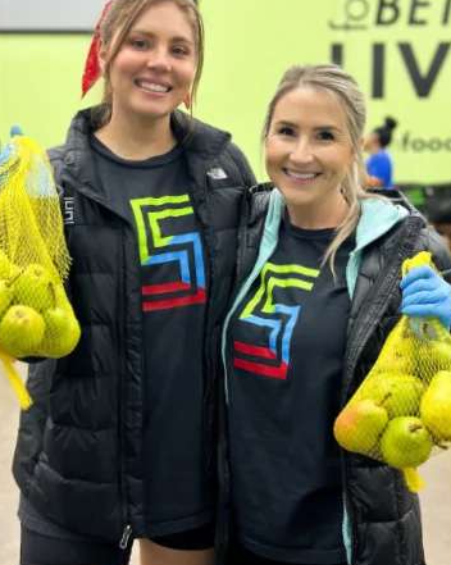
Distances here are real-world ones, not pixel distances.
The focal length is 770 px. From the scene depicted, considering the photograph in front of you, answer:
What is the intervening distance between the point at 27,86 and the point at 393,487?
6.80 meters

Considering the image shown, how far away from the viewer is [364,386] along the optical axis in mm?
1166

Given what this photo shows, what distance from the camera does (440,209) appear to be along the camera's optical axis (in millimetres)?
4495

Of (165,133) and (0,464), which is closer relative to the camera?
(165,133)

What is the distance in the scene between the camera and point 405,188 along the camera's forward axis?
778cm

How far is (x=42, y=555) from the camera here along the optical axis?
1329 mm

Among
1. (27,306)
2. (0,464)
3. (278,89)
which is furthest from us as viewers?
(0,464)

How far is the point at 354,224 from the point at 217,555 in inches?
25.0

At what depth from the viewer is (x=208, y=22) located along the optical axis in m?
7.32

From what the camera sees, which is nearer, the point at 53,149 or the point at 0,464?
the point at 53,149

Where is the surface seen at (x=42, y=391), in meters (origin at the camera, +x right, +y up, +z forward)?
(-0.31, -0.19, 1.33)

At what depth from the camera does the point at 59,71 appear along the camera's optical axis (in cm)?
729

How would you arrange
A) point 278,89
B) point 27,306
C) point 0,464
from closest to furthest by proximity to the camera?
1. point 27,306
2. point 278,89
3. point 0,464

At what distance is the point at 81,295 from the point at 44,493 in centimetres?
35

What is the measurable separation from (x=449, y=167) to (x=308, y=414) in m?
7.09

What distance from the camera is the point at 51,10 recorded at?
707cm

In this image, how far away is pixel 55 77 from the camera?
7314mm

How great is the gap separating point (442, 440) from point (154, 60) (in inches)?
29.8

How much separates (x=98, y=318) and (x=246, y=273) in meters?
0.27

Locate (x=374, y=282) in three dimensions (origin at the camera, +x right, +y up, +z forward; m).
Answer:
(0.24, 0.00, 1.25)

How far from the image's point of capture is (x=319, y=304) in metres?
1.26

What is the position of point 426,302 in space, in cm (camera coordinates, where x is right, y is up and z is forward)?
(30, -3, 115)

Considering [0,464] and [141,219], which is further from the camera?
[0,464]
